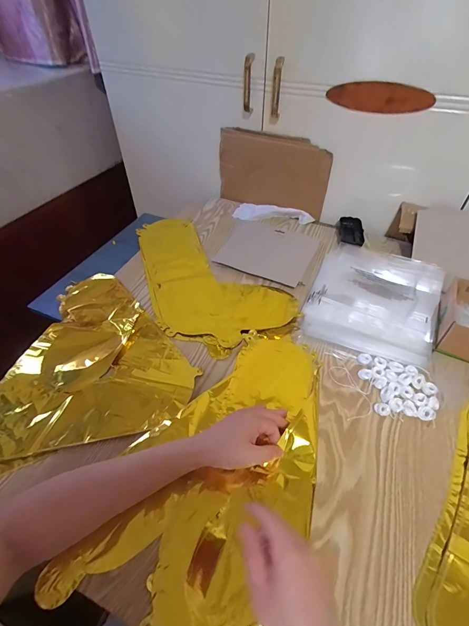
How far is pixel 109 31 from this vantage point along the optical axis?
2.862 feet

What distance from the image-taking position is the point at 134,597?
0.315m

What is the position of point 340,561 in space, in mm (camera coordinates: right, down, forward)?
(114, 266, 335)

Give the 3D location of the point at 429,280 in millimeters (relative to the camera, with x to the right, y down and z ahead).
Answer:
(383, -64, 612)

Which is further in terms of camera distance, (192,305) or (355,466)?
(192,305)

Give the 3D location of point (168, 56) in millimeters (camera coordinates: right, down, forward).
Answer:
(-204, -792, 964)

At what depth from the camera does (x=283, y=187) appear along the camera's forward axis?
829mm

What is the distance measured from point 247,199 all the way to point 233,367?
566 mm

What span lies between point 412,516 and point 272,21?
0.856m

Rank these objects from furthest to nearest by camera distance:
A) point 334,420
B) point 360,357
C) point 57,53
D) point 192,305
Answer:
1. point 57,53
2. point 192,305
3. point 360,357
4. point 334,420

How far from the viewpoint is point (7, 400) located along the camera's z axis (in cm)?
45.8

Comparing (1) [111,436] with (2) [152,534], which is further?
(1) [111,436]

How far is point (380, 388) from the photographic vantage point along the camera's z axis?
47.1 centimetres

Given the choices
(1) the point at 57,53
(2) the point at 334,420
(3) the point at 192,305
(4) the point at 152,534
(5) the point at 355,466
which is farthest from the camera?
(1) the point at 57,53

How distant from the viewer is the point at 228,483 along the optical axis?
1.254 feet

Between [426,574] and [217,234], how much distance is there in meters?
0.683

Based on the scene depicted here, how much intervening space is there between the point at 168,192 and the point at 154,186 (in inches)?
2.08

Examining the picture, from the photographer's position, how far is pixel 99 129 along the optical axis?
1.141 meters

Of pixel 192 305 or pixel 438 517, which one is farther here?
pixel 192 305

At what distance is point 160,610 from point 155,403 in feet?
0.723

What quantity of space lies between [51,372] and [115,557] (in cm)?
27.0

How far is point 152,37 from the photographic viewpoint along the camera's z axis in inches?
36.76

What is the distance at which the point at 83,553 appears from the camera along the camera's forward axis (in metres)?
0.337
